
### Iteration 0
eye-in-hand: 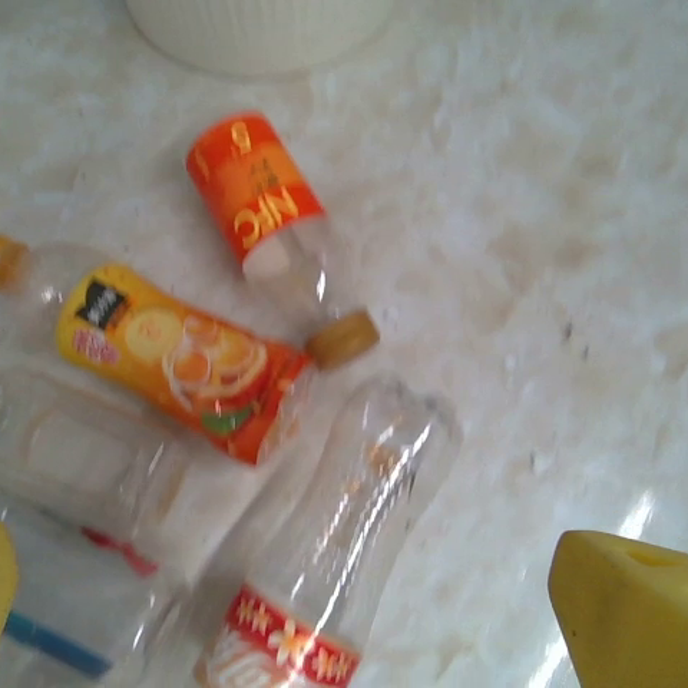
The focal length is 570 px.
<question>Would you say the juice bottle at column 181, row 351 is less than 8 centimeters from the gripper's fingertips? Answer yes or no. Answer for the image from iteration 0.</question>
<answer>No</answer>

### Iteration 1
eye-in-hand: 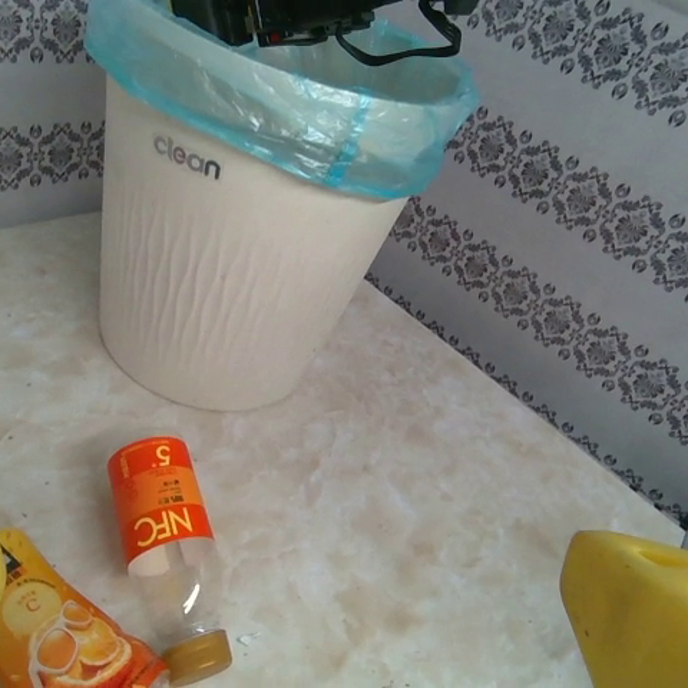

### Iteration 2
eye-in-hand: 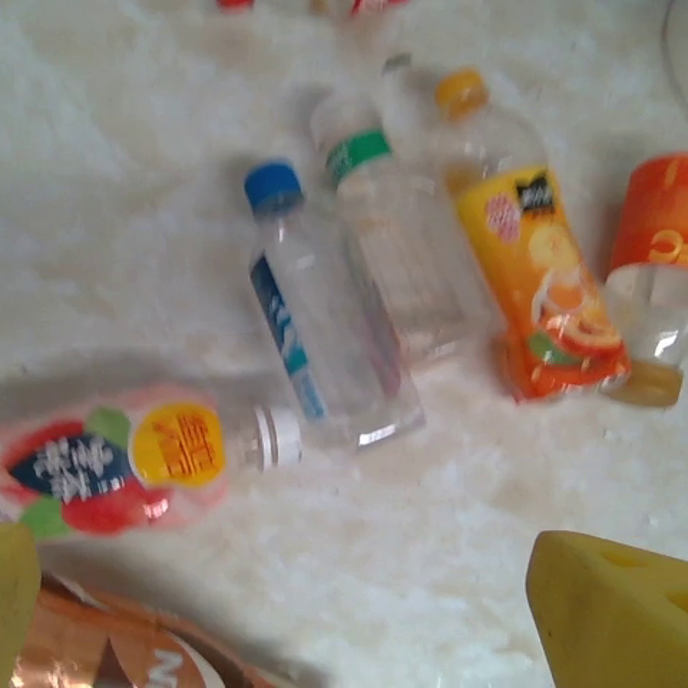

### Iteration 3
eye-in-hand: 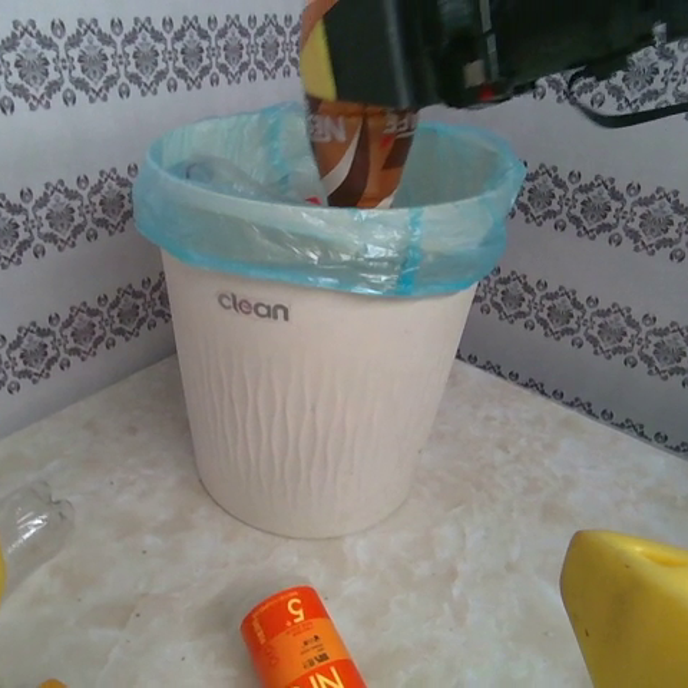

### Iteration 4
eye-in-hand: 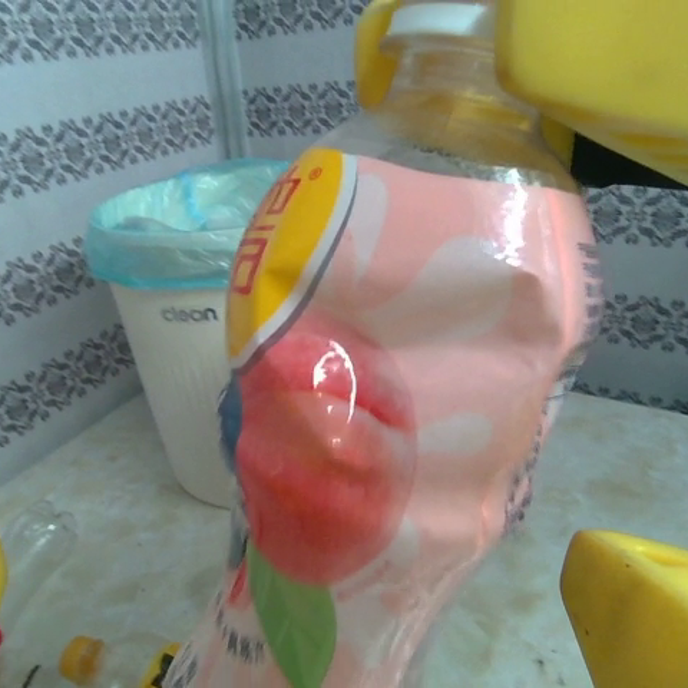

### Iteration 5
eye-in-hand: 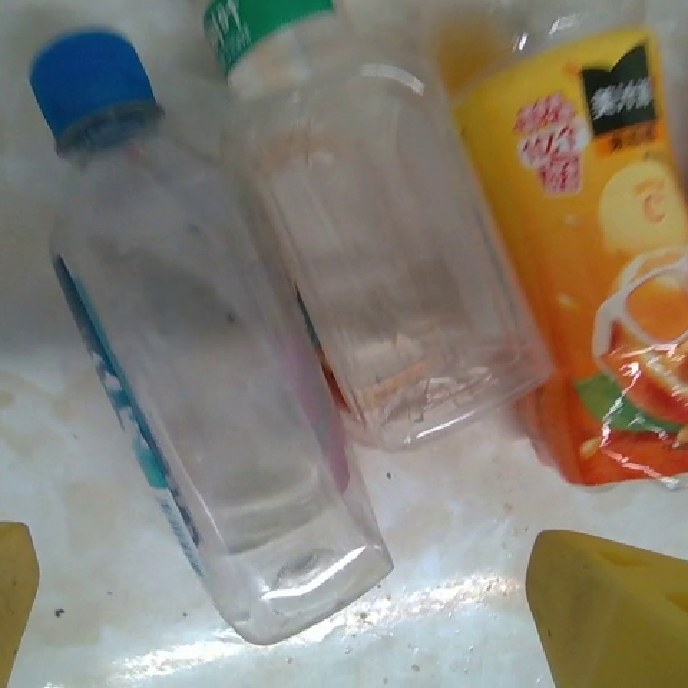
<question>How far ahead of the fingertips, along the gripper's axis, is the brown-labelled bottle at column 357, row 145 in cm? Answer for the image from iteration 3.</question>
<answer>22.7 centimeters</answer>
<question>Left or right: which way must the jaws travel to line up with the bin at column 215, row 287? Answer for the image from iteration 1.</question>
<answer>Left</answer>
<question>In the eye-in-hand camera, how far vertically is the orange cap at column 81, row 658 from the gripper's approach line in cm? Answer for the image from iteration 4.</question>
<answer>30.8 centimeters down</answer>
